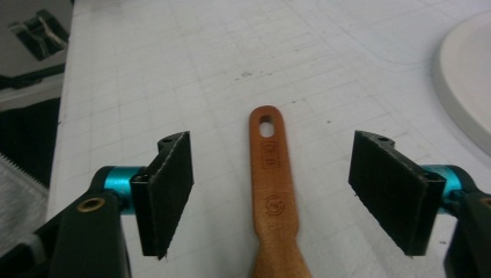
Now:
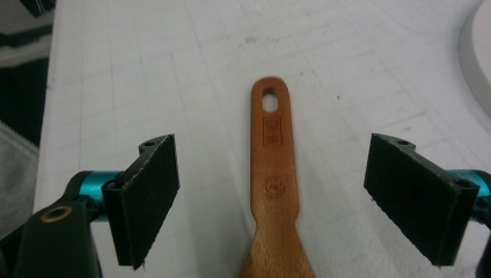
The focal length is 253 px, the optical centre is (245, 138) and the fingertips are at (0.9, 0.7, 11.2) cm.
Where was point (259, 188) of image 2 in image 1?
[261, 207]
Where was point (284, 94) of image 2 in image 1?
[279, 120]
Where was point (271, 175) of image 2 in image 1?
[271, 194]
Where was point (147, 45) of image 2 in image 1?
[152, 82]
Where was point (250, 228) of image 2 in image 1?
[254, 246]
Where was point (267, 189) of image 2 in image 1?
[268, 207]
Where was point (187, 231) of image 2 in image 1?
[195, 251]
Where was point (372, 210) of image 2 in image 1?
[366, 223]
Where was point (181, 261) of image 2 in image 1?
out of view
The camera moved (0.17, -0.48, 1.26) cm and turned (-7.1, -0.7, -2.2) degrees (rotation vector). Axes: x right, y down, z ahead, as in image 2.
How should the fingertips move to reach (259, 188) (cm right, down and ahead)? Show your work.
Same point in image 1: (261, 207)
Lens distortion: small
Without the rotation = (261, 207) rotated by (7.1, 0.7, 2.2) degrees = (262, 175)
Parallax in y = 175 - 188 = -13 px
Pixels from centre = 175 - 138 = 37 px
Depth = (focal length * move down - pixels from centre * move ahead) / parallax = (253 * (-0.48) - 37 * 1.26) / (-13) = (-121.44 - 46.62) / (-13) = -168.06 / (-13) = 12.9 cm
Right of the camera = (x - centre x) * depth / focal length = (259 - 245) * 12.9 / 253 = 0.7 cm
Down from the camera = (y - centre y) * depth / focal length = (188 - 138) * 12.9 / 253 = 2.5 cm
From the fingertips = (right, down, depth) - fingertips = (0.7, 2.5, 12.9) - (0.9, 0.7, 11.2) = (-0.2, 1.8, 1.7) cm
Between the fingers? no
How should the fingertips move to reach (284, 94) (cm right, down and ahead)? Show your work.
Same point in image 1: (279, 120)
Lens distortion: small
Without the rotation = (279, 120) rotated by (7.1, 0.7, 2.2) degrees = (284, 89)
Parallax in y = 89 - 94 = -5 px, too small to triangulate
Estimated depth: about 16.2 cm
Right of the camera = (x - centre x) * depth / focal length = (284 - 245) * 16.2 / 253 = 2.5 cm
Down from the camera = (y - centre y) * depth / focal length = (94 - 138) * 16.2 / 253 = -2.8 cm
From the fingertips = (right, down, depth) - fingertips = (2.5, -2.8, 16.2) - (0.9, 0.7, 11.2) = (1.6, -3.5, 5.0) cm
Between the fingers? no
